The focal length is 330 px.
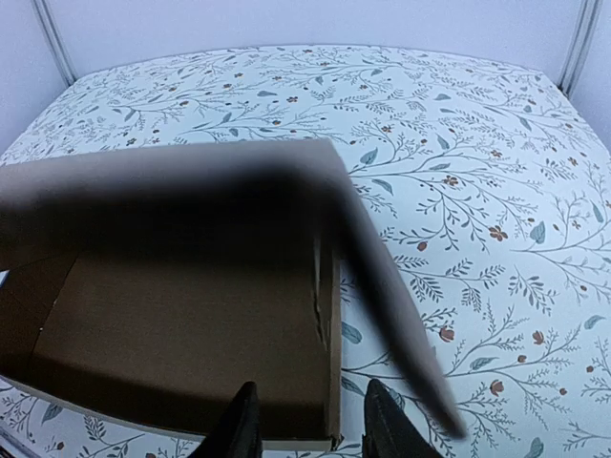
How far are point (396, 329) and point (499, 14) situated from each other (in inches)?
23.78

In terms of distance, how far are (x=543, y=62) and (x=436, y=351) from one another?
0.650m

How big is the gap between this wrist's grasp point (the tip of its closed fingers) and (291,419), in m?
0.112

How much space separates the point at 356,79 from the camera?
1.514 feet

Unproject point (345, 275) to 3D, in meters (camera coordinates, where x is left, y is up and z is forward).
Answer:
(-0.030, -0.038, 0.255)

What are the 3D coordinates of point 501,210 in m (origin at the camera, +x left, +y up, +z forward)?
(-0.193, 0.017, 0.284)

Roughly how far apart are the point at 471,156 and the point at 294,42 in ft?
1.414

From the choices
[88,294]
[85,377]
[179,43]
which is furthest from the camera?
[179,43]

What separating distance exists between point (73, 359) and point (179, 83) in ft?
1.560

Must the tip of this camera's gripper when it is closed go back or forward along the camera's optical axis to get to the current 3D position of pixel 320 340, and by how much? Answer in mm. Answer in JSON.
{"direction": "forward", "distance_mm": 121}

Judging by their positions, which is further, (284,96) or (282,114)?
(284,96)

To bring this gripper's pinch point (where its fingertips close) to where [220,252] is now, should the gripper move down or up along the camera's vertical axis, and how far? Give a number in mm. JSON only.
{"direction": "up", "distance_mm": 32}

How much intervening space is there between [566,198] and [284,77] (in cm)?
43.3

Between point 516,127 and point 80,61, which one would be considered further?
point 80,61

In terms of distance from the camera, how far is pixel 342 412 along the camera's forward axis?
0.616 ft

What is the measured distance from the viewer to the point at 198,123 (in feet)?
1.351

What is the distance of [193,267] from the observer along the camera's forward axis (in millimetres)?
258

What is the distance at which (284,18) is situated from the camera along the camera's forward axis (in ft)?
1.770

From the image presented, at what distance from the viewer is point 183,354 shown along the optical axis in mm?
211

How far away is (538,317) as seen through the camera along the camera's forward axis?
0.212 m

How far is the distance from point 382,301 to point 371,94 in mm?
311

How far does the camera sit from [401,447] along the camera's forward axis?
5.7 centimetres

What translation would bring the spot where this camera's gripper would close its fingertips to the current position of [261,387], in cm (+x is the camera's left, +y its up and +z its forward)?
(3.1, -5.3, 10.2)

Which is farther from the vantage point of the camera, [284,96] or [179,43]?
[179,43]

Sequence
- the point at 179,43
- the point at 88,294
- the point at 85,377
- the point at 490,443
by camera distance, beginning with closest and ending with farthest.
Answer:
the point at 490,443 → the point at 85,377 → the point at 88,294 → the point at 179,43

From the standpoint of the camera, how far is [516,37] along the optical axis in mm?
471

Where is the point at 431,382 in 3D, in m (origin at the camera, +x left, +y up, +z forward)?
(-0.085, -0.106, 0.194)
